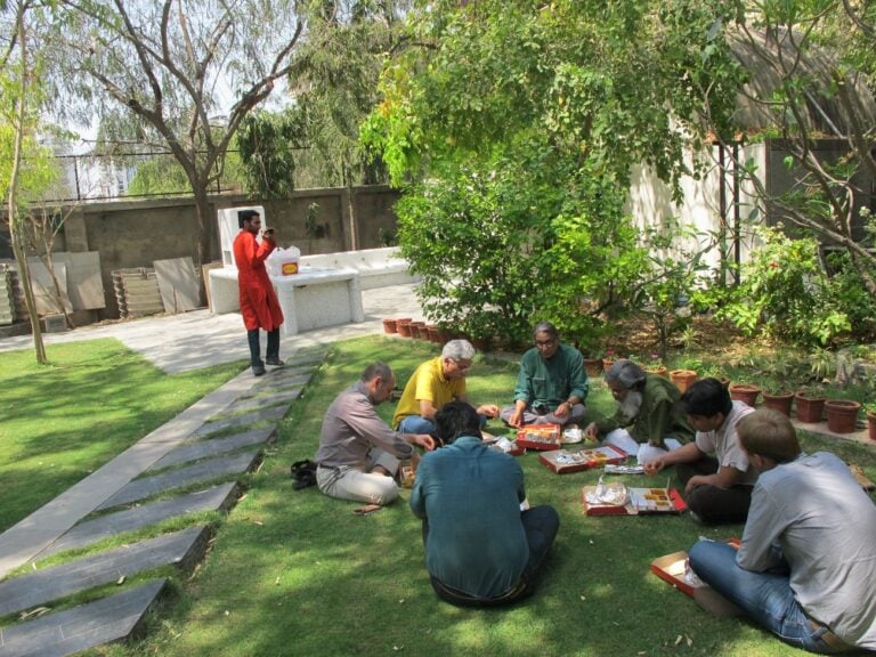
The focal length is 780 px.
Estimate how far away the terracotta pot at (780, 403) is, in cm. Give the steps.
Endpoints: (763, 403), (792, 403)
Actual span ≈ 22.7 cm
Apparent span = 792 - 763 = 29 px
Distance from the camera = focal length * actual span / apparent span = 780 * 22.7 / 29 = 610.6 cm
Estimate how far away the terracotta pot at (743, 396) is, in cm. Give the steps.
Endpoints: (729, 387), (758, 397)
Actual span ≈ 24.6 cm
Apparent span = sqrt((758 - 729)^2 + (397 - 387)^2) = 31 px
Distance from the camera = focal length * actual span / apparent span = 780 * 24.6 / 31 = 619.0 cm
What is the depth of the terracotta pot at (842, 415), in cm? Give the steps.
Endpoints: (824, 407), (860, 407)
Actual span ≈ 25.7 cm
Apparent span = 860 - 824 = 36 px
Distance from the camera = focal length * actual span / apparent span = 780 * 25.7 / 36 = 556.8 cm
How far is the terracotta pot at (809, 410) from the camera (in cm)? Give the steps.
Endpoints: (809, 394), (809, 423)
Actual span ≈ 21.7 cm
Apparent span = 423 - 394 = 29 px
Distance from the camera = focal length * actual span / apparent span = 780 * 21.7 / 29 = 583.7 cm
